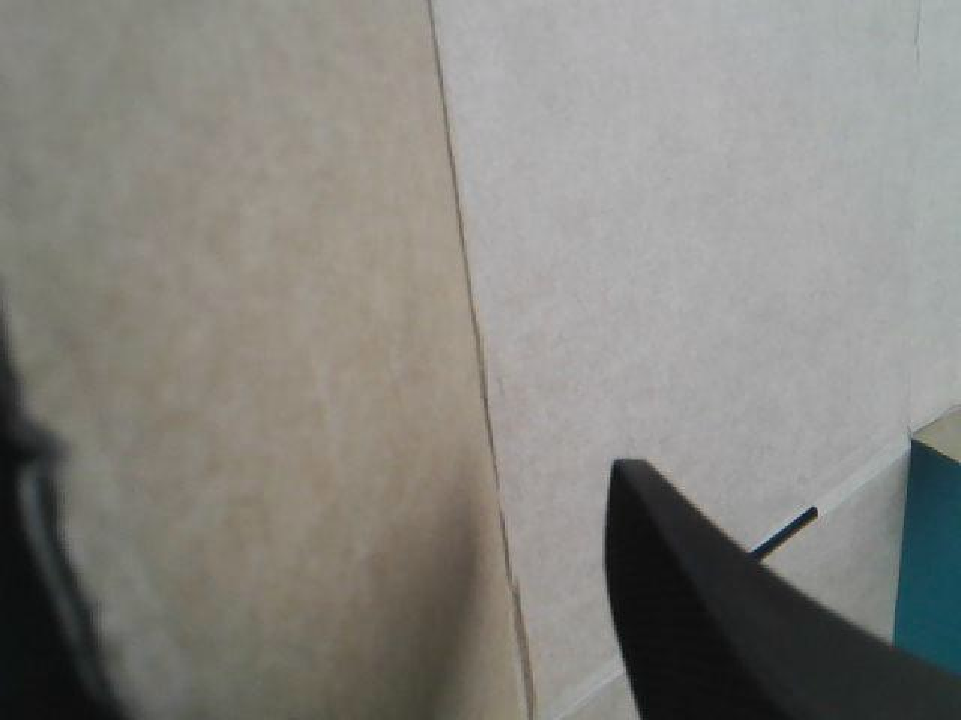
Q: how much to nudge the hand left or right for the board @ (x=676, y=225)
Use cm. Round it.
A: 4 cm right to line up with the board @ (x=676, y=225).
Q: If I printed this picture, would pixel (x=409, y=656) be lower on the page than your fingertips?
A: Yes.
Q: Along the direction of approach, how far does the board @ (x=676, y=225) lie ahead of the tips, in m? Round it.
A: 0.06 m or so.
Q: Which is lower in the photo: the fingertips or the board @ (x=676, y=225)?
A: In the photo, the fingertips appear lower than the board @ (x=676, y=225).
